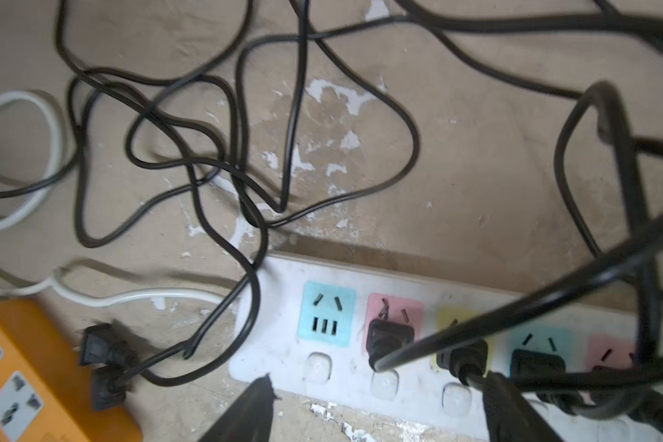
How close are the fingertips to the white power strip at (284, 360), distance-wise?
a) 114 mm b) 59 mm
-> a
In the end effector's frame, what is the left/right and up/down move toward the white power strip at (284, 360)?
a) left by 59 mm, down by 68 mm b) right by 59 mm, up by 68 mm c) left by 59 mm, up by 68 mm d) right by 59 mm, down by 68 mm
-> a
